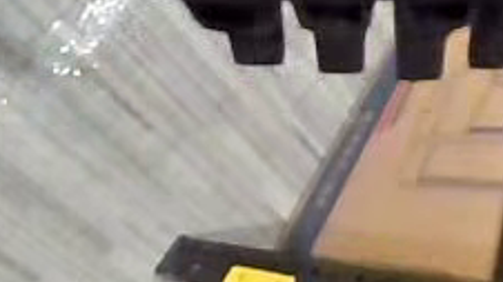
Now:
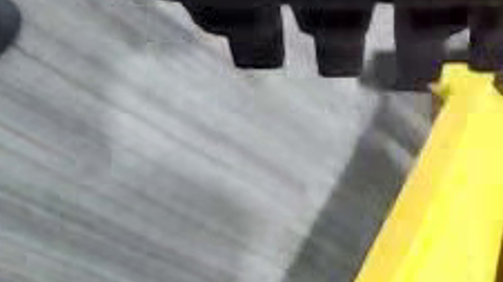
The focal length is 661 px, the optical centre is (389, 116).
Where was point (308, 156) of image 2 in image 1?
out of view
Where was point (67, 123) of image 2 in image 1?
out of view
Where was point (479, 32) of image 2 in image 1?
on the gripper
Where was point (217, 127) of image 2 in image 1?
out of view
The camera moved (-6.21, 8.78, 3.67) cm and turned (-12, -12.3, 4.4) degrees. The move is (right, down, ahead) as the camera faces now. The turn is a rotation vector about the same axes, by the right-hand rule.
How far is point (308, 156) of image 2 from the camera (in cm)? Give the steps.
Match in image 1: out of view, so can't triangulate
Depth by eye ~ 81.7 cm
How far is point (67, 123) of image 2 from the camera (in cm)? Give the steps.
Match in image 1: out of view, so can't triangulate
Depth by eye ~ 63.2 cm
